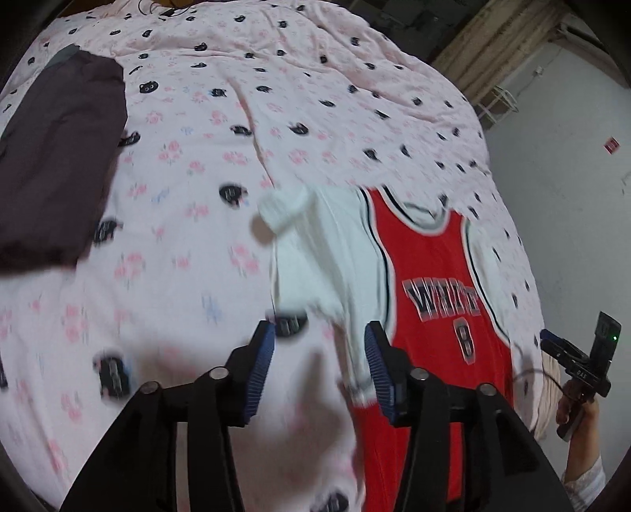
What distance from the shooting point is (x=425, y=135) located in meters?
0.518

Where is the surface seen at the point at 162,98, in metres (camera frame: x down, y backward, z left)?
(-0.243, -0.233, 0.222)

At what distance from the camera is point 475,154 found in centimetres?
62.2

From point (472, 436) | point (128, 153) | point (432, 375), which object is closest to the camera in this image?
point (472, 436)

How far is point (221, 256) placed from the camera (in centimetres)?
17.5

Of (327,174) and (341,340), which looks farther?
(327,174)

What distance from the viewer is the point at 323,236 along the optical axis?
0.200 metres

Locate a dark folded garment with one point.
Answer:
(59,157)

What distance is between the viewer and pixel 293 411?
0.141m

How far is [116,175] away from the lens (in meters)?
0.164

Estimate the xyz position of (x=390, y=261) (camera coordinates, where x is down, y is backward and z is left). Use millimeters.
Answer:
(-5, -231, -73)

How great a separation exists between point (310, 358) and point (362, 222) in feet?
0.462

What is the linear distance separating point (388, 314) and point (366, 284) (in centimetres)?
3.2

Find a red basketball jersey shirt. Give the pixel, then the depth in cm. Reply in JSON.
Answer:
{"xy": [429, 256], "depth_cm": 27.6}

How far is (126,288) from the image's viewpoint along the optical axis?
127mm

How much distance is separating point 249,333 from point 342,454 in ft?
0.360

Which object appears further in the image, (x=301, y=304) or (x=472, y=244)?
(x=472, y=244)

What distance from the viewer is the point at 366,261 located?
0.213 meters

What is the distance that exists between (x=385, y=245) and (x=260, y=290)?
0.136 m
